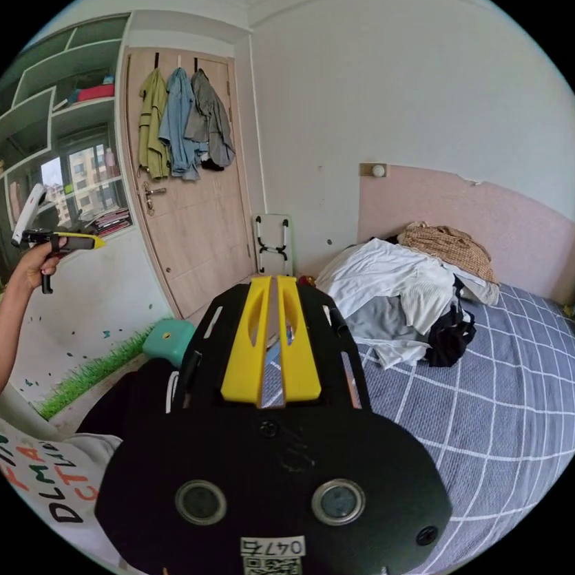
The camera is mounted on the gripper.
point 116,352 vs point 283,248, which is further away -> point 283,248
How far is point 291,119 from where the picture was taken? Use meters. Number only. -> 1.12
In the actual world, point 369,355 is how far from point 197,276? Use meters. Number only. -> 1.47
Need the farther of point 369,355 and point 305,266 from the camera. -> point 305,266
